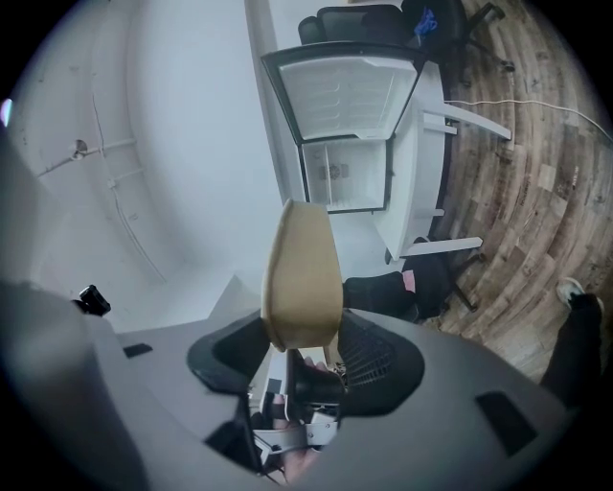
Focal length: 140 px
Determine whether point (266, 297) or the fridge is closer to the camera.
point (266, 297)
How far does point (439, 206) lie from the point of view of this shot? Don't use digits.
one hundred six centimetres
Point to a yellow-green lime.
yellow-green lime not visible
How far away does point (427, 265) sit from the point where this was shot? Don't use digits.
eighty-five centimetres
